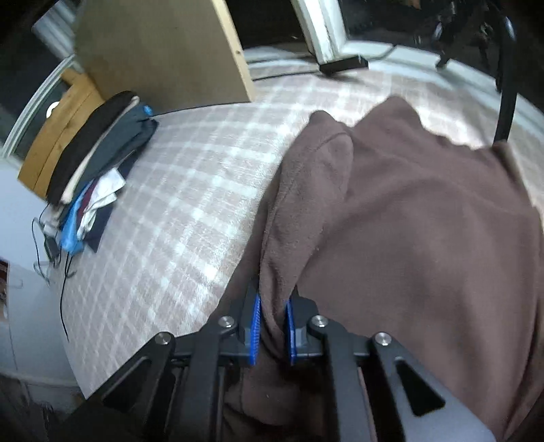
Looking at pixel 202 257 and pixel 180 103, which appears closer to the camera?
pixel 202 257

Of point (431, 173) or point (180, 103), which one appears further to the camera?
point (180, 103)

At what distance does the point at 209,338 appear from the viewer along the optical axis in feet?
0.219

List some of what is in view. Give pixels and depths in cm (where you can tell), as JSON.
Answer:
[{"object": "pink-and-white checked woven cover", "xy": [190, 190], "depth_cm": 21.0}, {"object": "light wooden panel", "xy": [159, 51]}]

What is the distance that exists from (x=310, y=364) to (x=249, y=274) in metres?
0.077

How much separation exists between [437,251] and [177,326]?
0.679 ft

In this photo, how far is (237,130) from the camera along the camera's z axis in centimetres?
22.2

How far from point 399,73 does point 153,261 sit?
373 millimetres

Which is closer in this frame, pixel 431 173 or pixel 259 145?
pixel 431 173

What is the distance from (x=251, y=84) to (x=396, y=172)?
0.217 meters

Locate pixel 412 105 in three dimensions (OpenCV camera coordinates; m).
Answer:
(0.148, -0.126, 0.157)

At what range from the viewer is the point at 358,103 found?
181 millimetres

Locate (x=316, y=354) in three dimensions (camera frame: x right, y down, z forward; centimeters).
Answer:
(1.6, 4.8, 6.5)

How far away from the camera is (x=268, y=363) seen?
0.103m

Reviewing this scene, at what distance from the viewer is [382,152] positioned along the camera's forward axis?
0.445 ft

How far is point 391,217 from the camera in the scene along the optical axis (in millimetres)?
119

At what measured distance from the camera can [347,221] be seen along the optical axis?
0.127 metres

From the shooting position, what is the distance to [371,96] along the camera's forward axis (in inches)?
7.04
